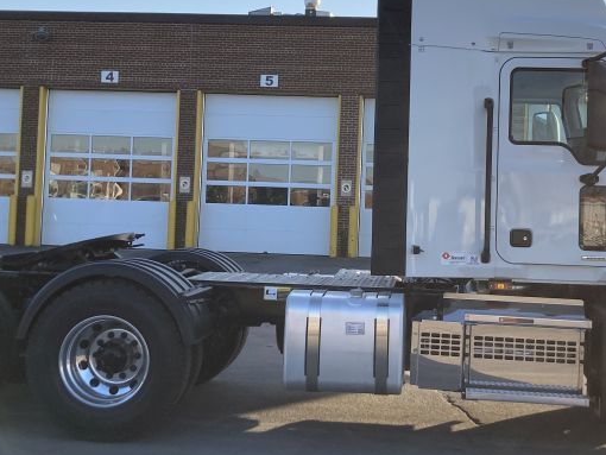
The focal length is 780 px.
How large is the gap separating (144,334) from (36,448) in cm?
105

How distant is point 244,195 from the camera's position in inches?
812

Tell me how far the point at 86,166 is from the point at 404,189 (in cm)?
1722

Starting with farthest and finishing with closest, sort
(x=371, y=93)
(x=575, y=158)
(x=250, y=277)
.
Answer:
(x=371, y=93), (x=250, y=277), (x=575, y=158)

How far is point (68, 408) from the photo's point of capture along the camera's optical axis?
5625mm

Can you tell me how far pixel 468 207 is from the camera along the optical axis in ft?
17.6

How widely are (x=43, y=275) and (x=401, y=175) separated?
299cm

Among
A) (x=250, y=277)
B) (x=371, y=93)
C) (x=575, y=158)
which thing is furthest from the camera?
(x=371, y=93)

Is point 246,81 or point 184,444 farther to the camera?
point 246,81

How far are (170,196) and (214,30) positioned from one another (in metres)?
4.52

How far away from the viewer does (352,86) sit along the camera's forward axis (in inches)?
788

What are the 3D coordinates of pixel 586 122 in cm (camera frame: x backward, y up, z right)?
(-498, 68, 186)

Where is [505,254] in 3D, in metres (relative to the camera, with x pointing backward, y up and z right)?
(-5.34, -0.19, 1.40)

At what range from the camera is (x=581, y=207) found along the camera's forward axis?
17.2 ft

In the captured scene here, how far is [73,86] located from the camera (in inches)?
833

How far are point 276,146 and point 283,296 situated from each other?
1486 cm

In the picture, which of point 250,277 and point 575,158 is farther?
point 250,277

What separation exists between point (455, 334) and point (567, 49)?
6.89 ft

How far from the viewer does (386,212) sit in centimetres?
546

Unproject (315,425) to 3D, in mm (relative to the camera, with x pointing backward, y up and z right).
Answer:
(-6115, -1524, 104)

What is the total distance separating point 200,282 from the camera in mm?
6052

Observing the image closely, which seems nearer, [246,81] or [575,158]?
[575,158]

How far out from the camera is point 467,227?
5368 millimetres
